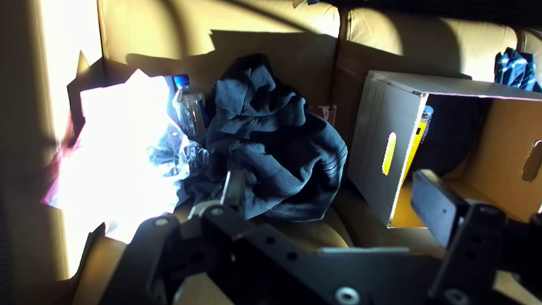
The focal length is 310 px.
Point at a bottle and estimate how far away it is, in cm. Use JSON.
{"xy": [189, 101], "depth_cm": 71.6}
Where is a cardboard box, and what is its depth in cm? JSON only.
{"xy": [490, 179], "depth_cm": 92.4}
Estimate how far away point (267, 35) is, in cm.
76.9
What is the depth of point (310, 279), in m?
0.07
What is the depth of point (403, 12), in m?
0.87
